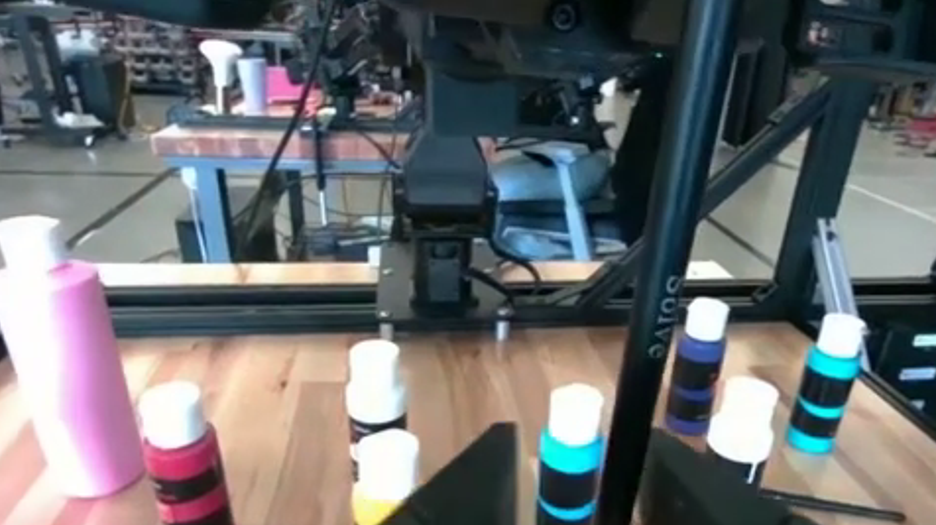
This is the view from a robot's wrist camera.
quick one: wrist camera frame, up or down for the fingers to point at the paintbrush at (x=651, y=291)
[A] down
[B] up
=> [B] up
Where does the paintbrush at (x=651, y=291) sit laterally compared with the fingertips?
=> Right 0.3 inches.
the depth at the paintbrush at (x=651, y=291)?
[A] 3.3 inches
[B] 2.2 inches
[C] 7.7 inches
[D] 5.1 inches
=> [A] 3.3 inches
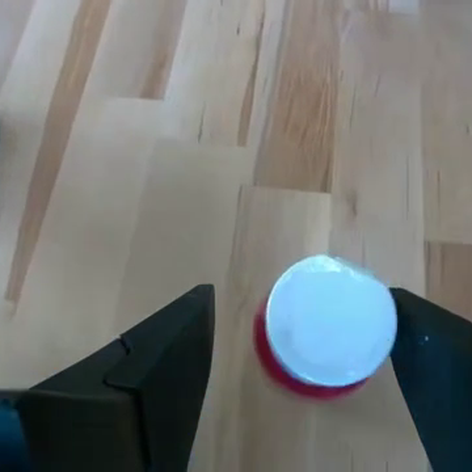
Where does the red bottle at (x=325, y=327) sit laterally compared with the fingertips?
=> Right 0.1 inches.
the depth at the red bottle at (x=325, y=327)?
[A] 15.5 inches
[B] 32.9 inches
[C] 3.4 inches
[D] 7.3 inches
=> [C] 3.4 inches
